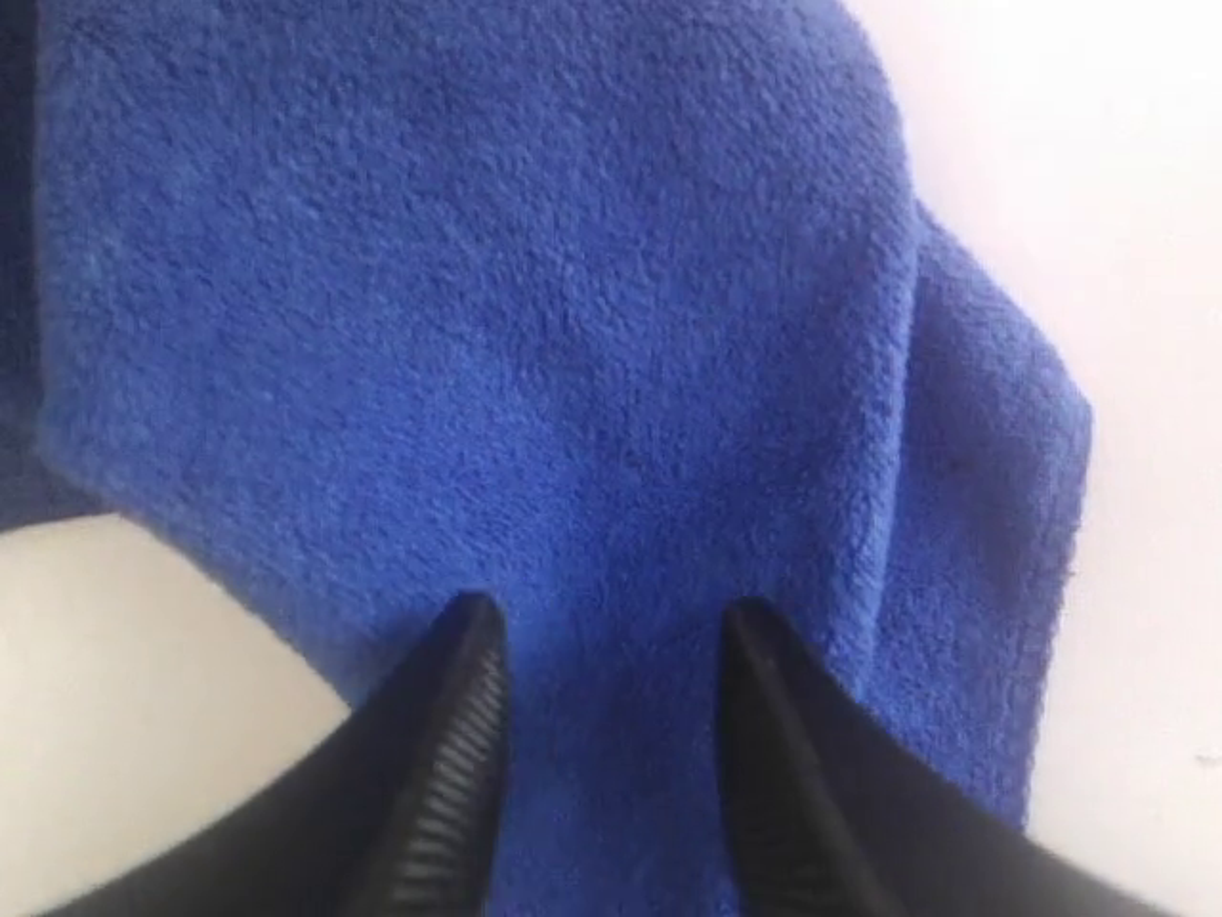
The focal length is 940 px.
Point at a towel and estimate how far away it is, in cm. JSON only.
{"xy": [575, 287], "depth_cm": 12.6}
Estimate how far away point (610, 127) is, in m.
0.122
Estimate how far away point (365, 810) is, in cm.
7.1
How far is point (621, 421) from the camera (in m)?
0.130
